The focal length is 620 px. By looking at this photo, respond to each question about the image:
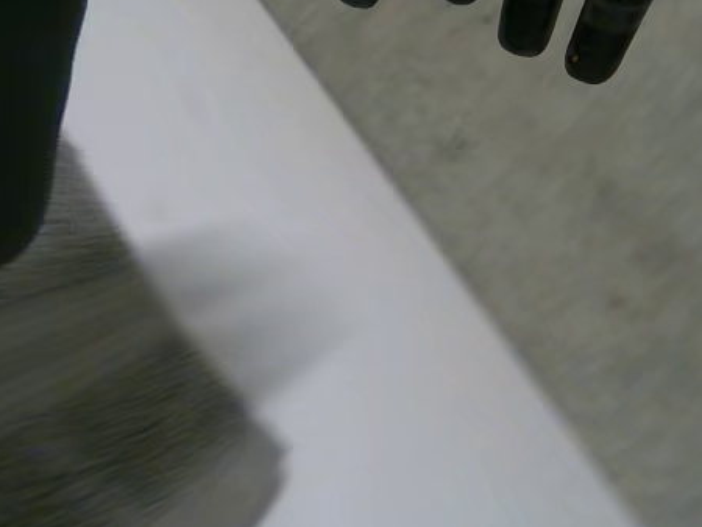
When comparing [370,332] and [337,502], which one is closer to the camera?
[337,502]

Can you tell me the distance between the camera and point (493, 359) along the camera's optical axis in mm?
551

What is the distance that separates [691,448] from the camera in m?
0.56

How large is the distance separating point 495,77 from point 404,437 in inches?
14.00

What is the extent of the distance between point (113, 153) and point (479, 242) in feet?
1.25

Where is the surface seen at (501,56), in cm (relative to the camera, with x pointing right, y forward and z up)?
(13.9, 55.8, 19.1)

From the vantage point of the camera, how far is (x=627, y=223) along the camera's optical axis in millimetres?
545

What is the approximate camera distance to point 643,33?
20.06 inches

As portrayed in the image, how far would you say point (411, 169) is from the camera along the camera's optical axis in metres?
0.61

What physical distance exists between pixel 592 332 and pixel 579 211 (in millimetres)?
113

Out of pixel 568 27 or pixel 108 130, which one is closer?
pixel 108 130

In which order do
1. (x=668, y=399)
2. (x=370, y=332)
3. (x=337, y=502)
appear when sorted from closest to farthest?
(x=337, y=502), (x=370, y=332), (x=668, y=399)

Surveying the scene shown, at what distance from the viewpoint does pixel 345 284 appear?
16.66 inches

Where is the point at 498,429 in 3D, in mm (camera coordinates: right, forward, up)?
(110, 472, -124)

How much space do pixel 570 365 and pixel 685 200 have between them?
0.18m

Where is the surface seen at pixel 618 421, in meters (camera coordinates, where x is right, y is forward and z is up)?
(0.247, 0.582, -0.146)

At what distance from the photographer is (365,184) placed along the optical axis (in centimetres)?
56.2

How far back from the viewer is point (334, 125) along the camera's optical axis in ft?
1.94

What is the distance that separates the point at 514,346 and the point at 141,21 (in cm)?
43.7

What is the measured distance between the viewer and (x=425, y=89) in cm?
59.2

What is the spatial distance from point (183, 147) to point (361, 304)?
0.16 meters

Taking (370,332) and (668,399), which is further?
(668,399)

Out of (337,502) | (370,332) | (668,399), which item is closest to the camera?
(337,502)
